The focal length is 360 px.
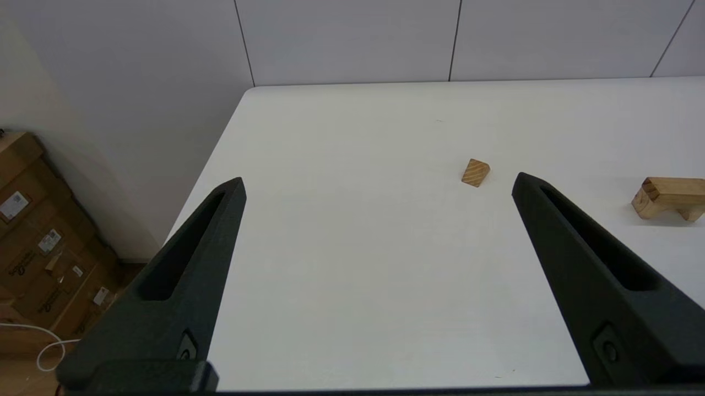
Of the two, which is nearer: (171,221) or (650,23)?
(650,23)

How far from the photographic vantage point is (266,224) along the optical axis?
1.433ft

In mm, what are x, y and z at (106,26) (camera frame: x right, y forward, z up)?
(-462, 646, 325)

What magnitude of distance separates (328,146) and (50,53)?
0.600 m

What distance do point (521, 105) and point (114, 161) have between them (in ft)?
3.065

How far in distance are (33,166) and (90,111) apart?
12.18 inches

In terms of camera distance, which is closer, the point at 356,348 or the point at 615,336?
the point at 615,336

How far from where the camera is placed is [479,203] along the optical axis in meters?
0.457

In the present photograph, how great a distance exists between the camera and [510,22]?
0.640 meters

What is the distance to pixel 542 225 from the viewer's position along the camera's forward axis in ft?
0.350

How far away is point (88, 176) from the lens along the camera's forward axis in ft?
3.294

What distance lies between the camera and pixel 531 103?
0.647 m

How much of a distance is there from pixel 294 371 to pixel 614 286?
0.288 m

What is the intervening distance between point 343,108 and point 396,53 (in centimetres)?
15.6

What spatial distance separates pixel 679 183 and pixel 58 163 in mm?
1325

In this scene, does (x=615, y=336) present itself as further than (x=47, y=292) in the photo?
No

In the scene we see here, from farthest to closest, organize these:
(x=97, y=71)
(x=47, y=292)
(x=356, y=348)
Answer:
1. (x=47, y=292)
2. (x=97, y=71)
3. (x=356, y=348)

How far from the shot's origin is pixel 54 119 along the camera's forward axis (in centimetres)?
87.2

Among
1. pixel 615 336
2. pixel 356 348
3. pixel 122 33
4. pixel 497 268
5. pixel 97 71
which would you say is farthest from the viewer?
pixel 97 71

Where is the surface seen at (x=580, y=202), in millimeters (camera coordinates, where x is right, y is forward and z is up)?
(288, 455, 1)

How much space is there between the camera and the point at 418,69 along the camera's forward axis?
70.1 cm

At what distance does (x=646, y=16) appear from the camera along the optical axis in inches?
24.92

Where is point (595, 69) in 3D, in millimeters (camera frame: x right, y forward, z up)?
(473, 700, 267)
